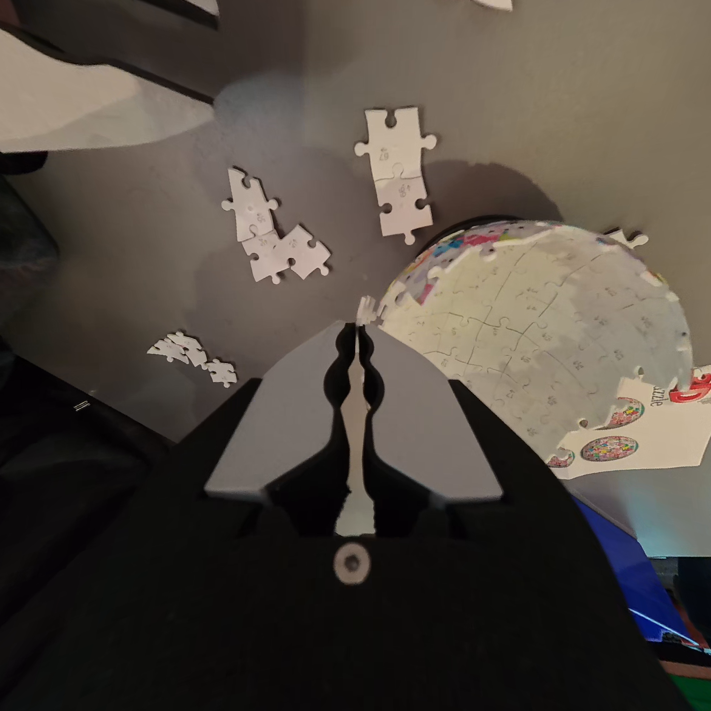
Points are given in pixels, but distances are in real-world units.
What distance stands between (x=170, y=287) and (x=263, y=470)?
0.732 feet

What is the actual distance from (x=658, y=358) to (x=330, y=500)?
1.468ft

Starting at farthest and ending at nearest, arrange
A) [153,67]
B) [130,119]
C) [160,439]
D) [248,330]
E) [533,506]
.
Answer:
1. [160,439]
2. [248,330]
3. [153,67]
4. [130,119]
5. [533,506]

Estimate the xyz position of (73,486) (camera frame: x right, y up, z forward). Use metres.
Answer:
(-0.333, -0.154, 0.360)

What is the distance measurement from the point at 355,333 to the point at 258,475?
76mm

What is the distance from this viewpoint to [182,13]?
8.1cm

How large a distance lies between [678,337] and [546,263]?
56 mm

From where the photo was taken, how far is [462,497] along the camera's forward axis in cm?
6.3

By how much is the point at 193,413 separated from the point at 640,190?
0.43m

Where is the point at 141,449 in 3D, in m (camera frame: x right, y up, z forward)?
(-0.297, -0.130, 0.422)

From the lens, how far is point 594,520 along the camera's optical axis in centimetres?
37.9

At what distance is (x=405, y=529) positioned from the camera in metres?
0.36

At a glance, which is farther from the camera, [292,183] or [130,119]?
[292,183]

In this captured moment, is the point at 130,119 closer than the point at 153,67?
Yes

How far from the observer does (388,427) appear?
7.8cm

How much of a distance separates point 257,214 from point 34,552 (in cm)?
41.9

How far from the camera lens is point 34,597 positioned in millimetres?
302

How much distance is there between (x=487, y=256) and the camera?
0.343 feet

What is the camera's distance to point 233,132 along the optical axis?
0.15 metres

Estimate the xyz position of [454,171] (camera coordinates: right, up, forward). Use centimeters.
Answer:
(5.0, 9.3, 15.2)

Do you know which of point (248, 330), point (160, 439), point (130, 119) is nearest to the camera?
point (130, 119)

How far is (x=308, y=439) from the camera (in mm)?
75

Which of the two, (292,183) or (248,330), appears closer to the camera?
(292,183)
